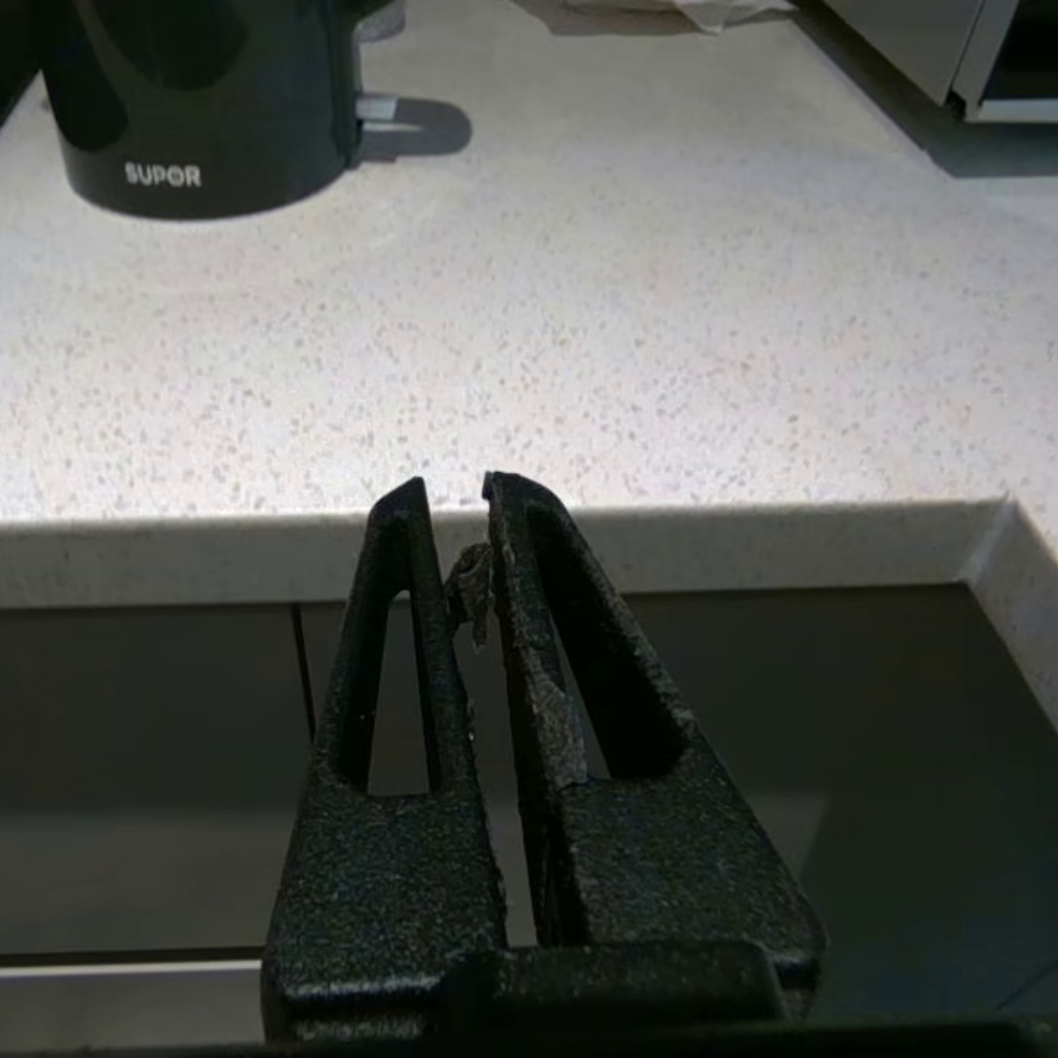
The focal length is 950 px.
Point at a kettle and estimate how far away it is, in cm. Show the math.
Position in the image: (212, 112)
Endpoints: (52, 109), (381, 109)
Apparent size = 381 - 52 = 329 px
Real size ≈ 14.4 cm
Distance = focal length · real size / apparent size = 950 · 14.4 / 329 = 41.6 cm
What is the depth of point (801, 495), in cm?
28.8
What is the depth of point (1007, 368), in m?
0.334
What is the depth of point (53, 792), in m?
0.440
